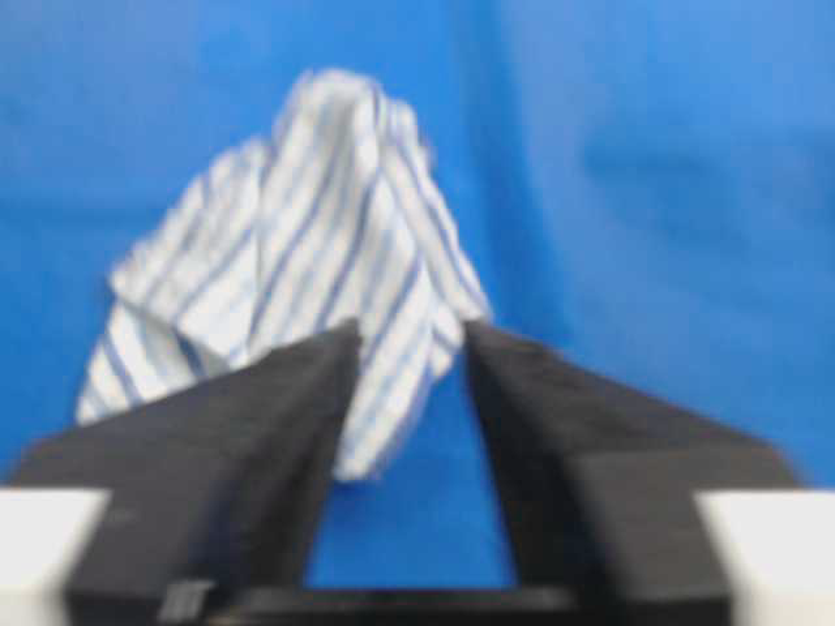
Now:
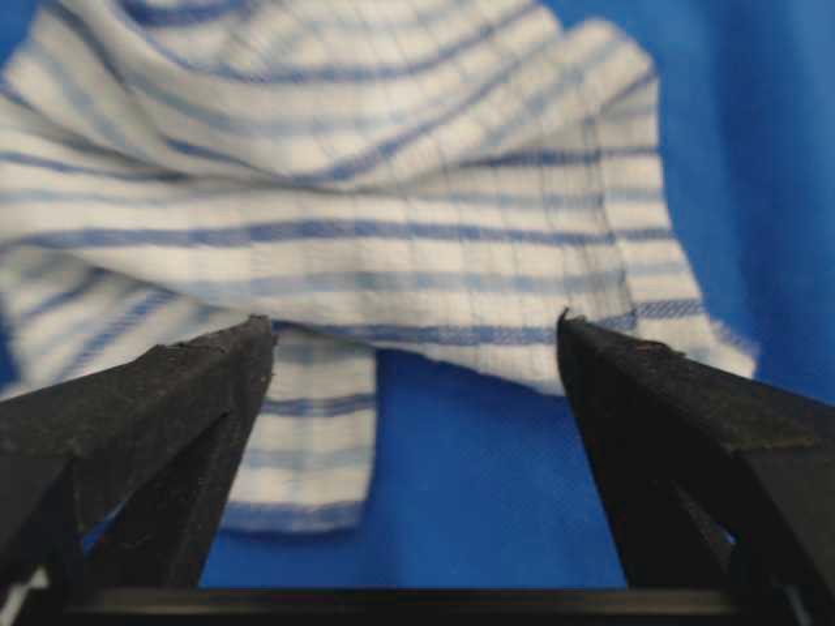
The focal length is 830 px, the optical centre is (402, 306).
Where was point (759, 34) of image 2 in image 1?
[510, 195]
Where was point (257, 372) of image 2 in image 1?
on the gripper
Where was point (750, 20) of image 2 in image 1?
[505, 188]
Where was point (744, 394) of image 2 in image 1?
on the gripper
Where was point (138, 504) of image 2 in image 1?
on the gripper
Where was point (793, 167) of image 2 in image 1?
[533, 262]
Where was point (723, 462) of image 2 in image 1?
on the gripper
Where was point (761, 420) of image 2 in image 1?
on the gripper
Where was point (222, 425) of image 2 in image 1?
on the gripper
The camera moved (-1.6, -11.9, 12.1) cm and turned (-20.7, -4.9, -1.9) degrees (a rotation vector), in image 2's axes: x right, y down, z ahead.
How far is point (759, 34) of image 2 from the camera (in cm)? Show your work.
Match in image 1: (510, 195)
Lens distortion: small
Corrected for the turn = (510, 195) rotated by (20.7, 4.9, 1.9) degrees = (612, -141)
Disparity in y = -141 - 34 = -175 px
Pixels from centre = -141 - 306 = -447 px
Depth = (focal length · move down - pixels from centre · move ahead) / disparity = (830 · (-11.9) - (-447) · 12.1) / (-175) = (-9877 - (-5408.7)) / (-175) = -4468.3 / (-175) = 25.5 cm
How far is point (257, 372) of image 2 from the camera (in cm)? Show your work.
Match in image 1: it moves with the camera, so can't triangulate
Depth by eye ≈ 15.7 cm
